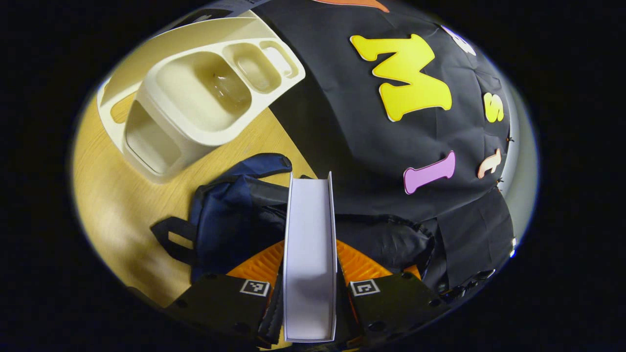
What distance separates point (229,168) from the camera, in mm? 257 millimeters
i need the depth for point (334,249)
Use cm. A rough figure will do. 11 centimeters
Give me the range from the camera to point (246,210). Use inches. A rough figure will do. 8 inches
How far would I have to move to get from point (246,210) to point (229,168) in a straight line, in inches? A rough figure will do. 4 inches
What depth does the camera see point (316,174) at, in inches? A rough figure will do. 26 inches
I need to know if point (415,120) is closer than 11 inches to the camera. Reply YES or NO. NO
